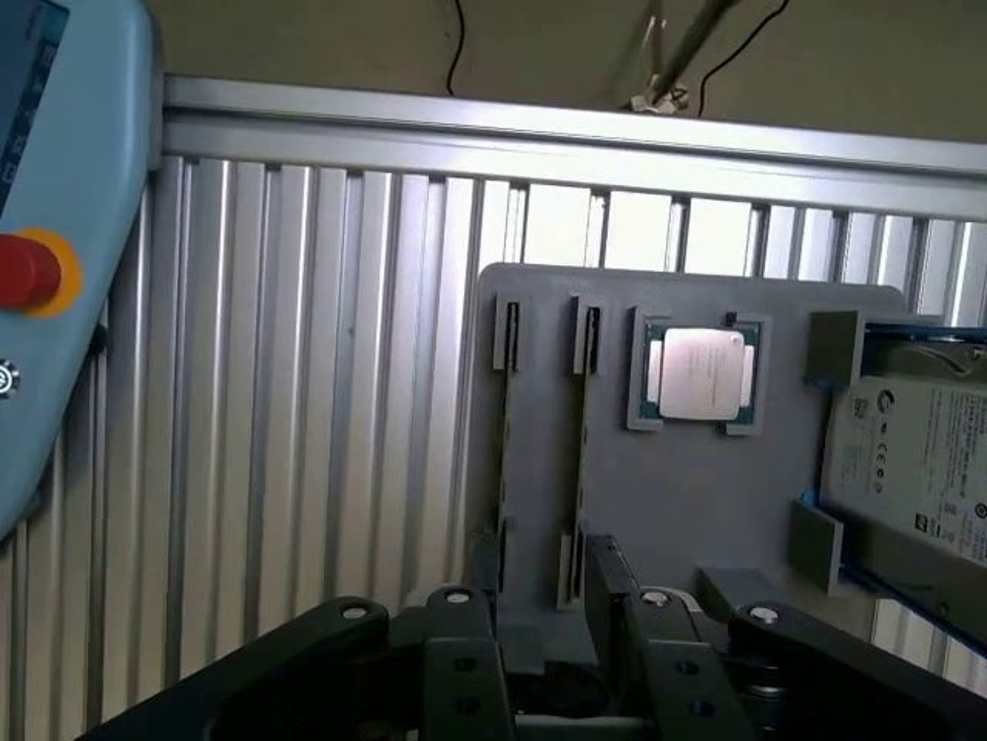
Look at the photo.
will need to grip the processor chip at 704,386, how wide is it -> 0.043 meters
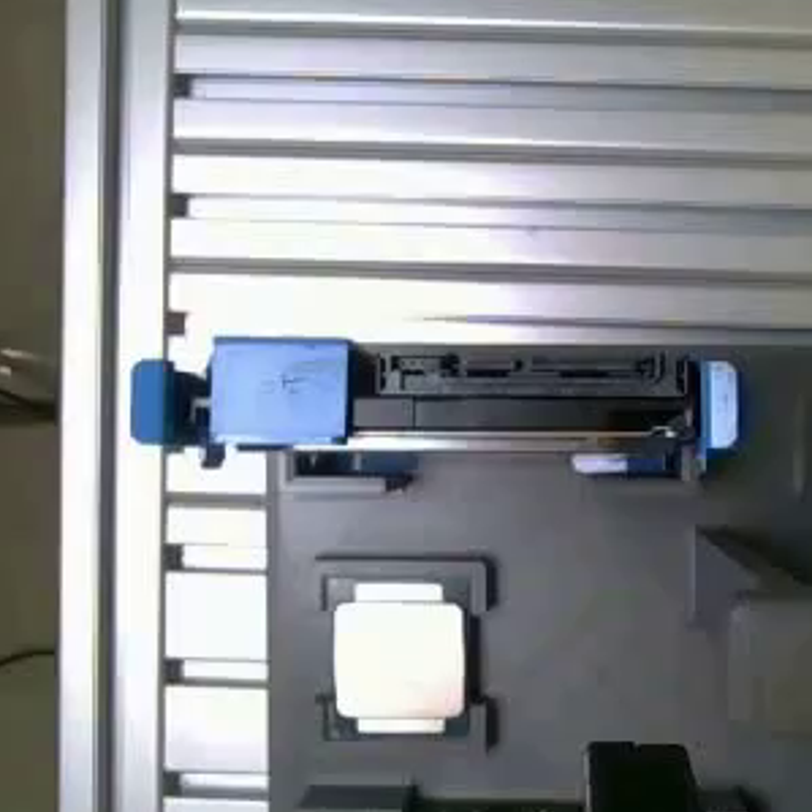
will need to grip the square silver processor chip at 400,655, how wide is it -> 0.042 meters
